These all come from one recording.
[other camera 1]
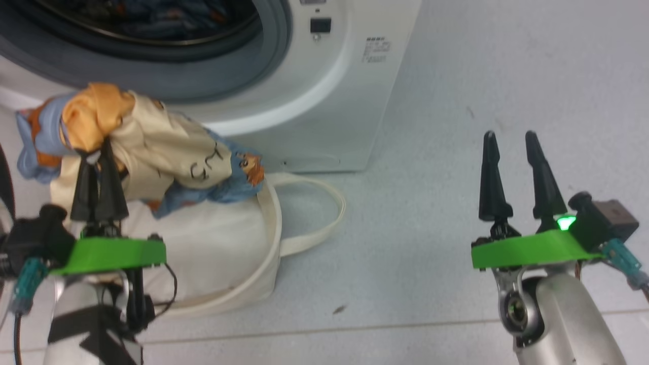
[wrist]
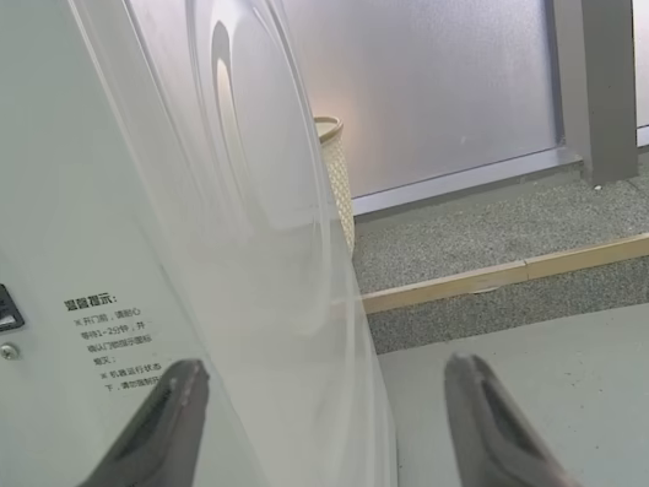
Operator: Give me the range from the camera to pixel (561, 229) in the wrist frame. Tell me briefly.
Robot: It's 0.988 m away.
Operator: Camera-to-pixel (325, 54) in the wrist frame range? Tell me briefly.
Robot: Looks like 1.165 m.
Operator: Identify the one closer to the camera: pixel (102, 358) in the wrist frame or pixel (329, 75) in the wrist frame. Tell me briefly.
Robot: Pixel (102, 358) in the wrist frame is in front.
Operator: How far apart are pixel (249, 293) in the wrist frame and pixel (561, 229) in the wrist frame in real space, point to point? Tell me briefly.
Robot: About 0.797 m apart.
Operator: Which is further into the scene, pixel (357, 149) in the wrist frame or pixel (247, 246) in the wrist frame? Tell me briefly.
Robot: Pixel (357, 149) in the wrist frame sits farther back.
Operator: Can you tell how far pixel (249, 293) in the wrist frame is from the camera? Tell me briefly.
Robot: Pixel (249, 293) in the wrist frame sits about 0.314 m away.
